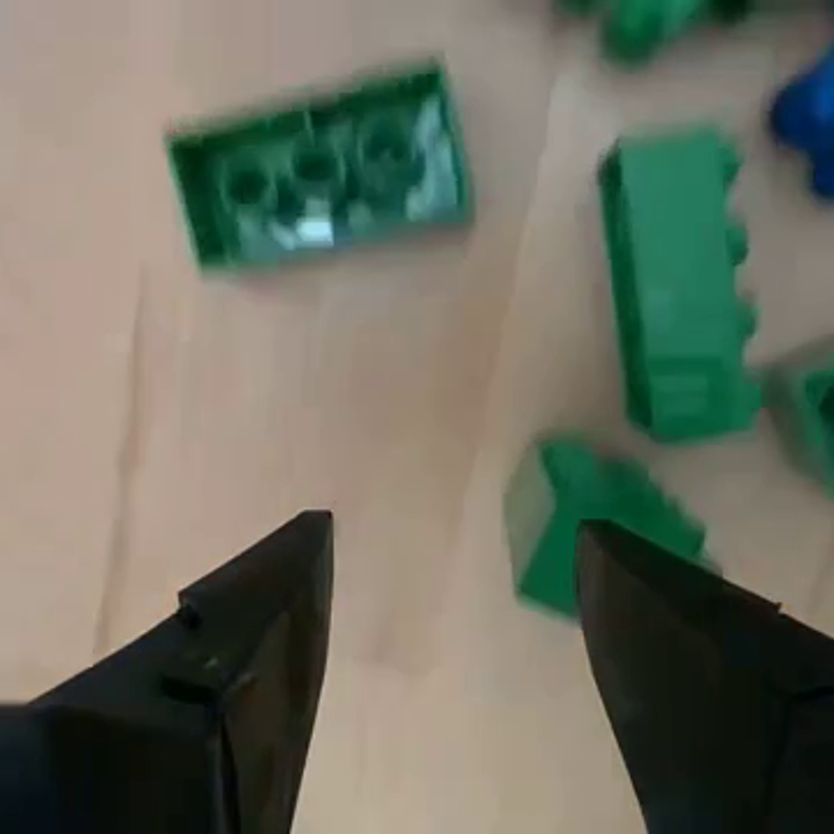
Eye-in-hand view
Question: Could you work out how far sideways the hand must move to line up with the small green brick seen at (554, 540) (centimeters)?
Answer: right 2.1 centimeters

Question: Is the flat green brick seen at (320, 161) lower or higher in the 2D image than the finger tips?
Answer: higher

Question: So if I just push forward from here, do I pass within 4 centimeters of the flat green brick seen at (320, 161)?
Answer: no

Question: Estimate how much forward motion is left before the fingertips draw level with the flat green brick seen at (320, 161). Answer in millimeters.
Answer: 82 millimeters

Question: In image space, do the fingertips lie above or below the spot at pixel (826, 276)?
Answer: below

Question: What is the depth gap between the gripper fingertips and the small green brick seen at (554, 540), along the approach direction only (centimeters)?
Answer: 3.3 centimeters

